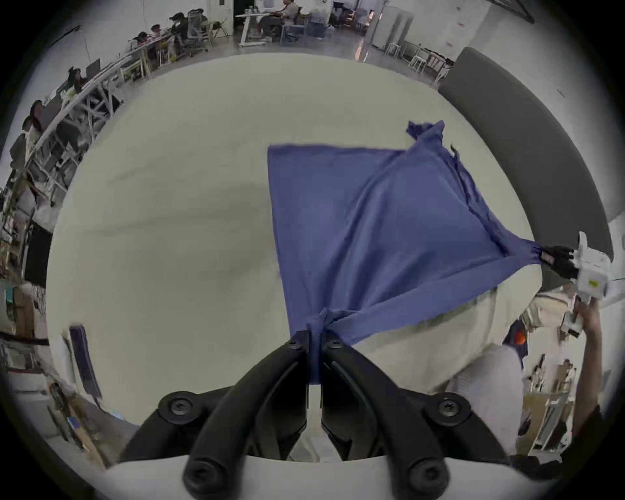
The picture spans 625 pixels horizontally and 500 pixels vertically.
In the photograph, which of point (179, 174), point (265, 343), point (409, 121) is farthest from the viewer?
point (409, 121)

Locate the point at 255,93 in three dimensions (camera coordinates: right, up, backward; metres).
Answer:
(-0.173, 0.471, -0.409)

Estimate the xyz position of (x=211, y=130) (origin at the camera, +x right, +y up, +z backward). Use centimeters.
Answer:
(-24.0, 28.4, -33.6)

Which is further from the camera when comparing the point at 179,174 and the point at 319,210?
the point at 179,174

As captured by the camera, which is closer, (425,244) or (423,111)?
(425,244)

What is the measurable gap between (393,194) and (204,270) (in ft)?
1.029

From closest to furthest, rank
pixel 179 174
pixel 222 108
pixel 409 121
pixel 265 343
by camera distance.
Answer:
pixel 265 343, pixel 179 174, pixel 222 108, pixel 409 121

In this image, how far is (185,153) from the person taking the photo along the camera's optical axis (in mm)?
306

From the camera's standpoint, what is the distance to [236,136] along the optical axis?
33.7 centimetres

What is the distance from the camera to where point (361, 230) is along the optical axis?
25.5 centimetres

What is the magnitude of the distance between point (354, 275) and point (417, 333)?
15.7 centimetres

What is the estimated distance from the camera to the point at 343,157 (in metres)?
0.292

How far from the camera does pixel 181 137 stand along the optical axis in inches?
12.62

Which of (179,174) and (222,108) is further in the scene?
(222,108)

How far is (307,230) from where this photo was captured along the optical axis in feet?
0.750

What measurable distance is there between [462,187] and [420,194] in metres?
0.215

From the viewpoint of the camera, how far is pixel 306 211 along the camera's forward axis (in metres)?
0.235

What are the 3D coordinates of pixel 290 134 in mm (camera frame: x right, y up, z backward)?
(-50, 256, -357)

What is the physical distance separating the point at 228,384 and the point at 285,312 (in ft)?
0.454

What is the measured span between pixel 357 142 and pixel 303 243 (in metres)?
0.309

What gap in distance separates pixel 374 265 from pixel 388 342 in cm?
12.5

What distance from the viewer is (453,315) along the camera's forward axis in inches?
11.00

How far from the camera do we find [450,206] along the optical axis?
28.5 centimetres
